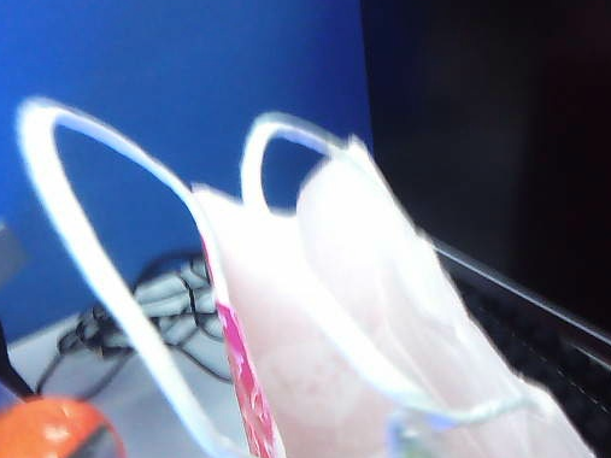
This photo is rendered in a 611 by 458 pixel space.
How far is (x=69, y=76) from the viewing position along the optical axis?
50.4cm

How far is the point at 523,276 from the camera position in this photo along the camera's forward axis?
1.063 ft

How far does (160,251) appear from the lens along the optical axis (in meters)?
0.629

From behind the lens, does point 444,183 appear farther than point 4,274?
Yes

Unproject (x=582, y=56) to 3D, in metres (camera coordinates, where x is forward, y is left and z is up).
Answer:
(0.233, -0.118, 0.074)

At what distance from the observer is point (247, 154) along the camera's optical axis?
62.6 cm

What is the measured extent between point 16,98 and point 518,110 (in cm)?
42.9

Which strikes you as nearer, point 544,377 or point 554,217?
point 554,217

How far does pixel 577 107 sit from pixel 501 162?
0.185ft

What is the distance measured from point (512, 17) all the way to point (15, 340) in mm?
571

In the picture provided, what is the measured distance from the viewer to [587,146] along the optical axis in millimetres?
251

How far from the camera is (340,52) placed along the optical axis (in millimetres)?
626

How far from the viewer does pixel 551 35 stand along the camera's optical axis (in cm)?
24.0

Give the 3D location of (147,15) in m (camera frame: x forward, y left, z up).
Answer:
(0.513, 0.148, 0.201)

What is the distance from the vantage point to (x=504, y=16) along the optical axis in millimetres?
254

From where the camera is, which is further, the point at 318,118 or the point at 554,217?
the point at 318,118

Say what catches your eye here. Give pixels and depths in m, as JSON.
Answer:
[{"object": "held orange", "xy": [25, 453], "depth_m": 0.242}]

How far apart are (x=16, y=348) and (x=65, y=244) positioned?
126 mm
